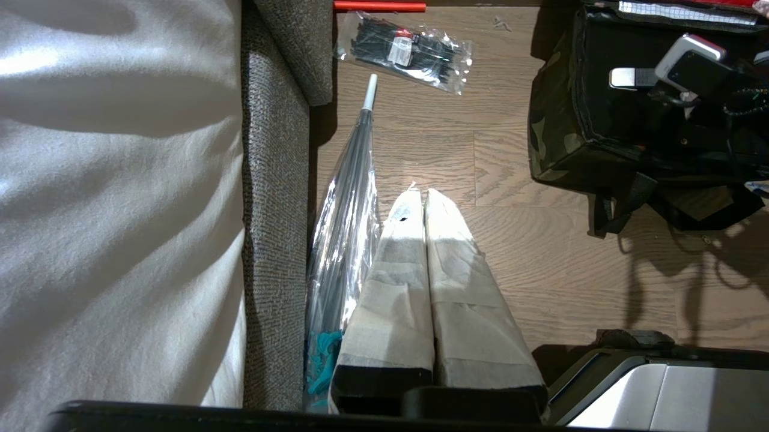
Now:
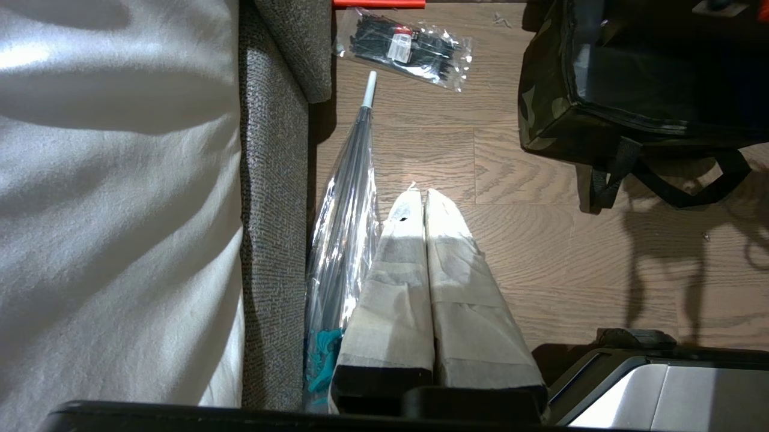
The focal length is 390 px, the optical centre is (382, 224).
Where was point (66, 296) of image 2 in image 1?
[72, 297]
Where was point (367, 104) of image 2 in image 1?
[368, 107]
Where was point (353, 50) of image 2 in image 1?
[354, 53]
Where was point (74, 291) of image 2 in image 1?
[80, 292]
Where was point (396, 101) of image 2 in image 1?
[396, 104]
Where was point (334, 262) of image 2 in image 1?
[334, 264]
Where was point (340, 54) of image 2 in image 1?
[341, 57]
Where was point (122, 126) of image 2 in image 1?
[127, 130]
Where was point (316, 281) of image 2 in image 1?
[316, 283]
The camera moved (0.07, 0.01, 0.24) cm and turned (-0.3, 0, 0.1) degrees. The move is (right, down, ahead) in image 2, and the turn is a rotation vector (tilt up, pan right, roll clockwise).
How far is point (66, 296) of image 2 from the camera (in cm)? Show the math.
In image 1: (72, 297)
Lens distortion: small
With the camera's turn undone = (72, 297) rotated by (0.3, 0, -0.1) degrees = (72, 295)
Parallax in x = 72 - 66 = 6 px, too small to triangulate
Depth ≈ 15.0 cm
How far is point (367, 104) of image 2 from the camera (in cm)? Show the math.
In image 1: (368, 107)
Lens distortion: small
With the camera's turn undone = (368, 107) rotated by (0.3, 0, -0.1) degrees = (368, 105)
Parallax in x = 368 - 367 = 1 px, too small to triangulate
Depth ≈ 66.1 cm
